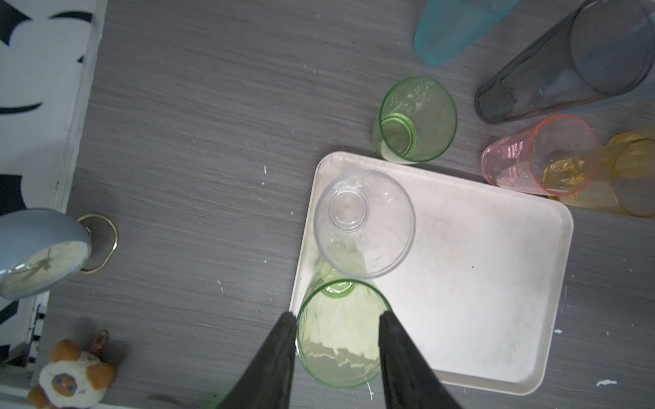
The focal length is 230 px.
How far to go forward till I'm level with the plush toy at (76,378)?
Estimated 9.0 cm.
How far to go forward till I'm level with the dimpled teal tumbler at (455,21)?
Estimated 22.7 cm.
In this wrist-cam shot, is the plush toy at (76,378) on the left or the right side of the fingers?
Confirmed: left.
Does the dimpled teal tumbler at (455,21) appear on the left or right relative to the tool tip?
Right, as far as I can tell.
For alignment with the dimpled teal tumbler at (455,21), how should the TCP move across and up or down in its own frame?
Shift 12.7 cm to the right and 13.3 cm up.
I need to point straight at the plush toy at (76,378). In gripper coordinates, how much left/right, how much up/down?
The sideways and vertical offset from the gripper's axis to the plush toy at (76,378) is 30.8 cm to the left and 21.8 cm down.
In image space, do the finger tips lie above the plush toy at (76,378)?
Yes.
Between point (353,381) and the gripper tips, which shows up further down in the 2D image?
In the 2D image, point (353,381) appears further down.
